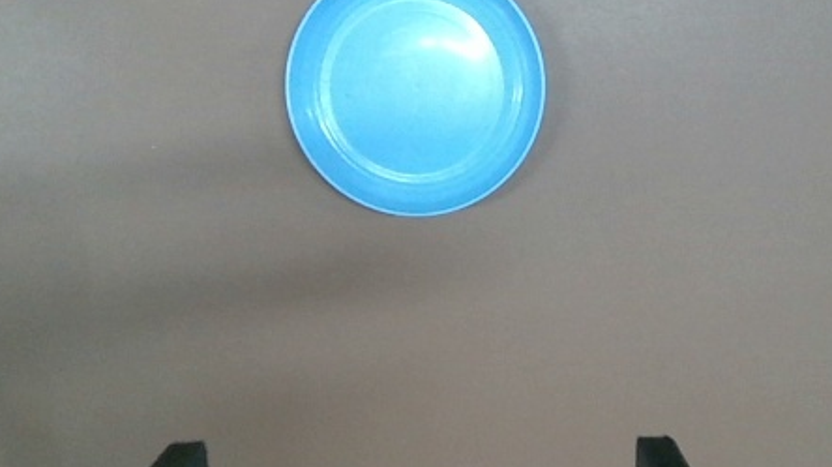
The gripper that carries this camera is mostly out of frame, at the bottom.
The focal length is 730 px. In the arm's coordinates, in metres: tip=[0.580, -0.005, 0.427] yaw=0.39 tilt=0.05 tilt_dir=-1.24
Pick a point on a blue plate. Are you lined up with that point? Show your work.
Blue plate: pixel (415, 62)
Going straight down, the gripper lands at: (454, 173)
Offset right in the image ≈ -0.030 m
Offset up in the image ≈ 0.087 m
Image right, in the arm's axes = (cos(yaw), sin(yaw)) = (cos(0.39), sin(0.39)) = (0.925, 0.380)
Image up, in the arm's axes = (-sin(yaw), cos(yaw)) = (-0.380, 0.925)
Move = offset right × image right + offset up × image up = -0.030 × (0.925, 0.380) + 0.087 × (-0.380, 0.925) = (-0.061, 0.069) m
New position = tip + move = (0.580, -0.005) + (-0.061, 0.069) = (0.519, 0.064) m
Length of the move = √((-0.061)² + 0.069²) = 0.092 m
Lined up (within 0.02 m)? 0.092 ≥ 0.02, so no
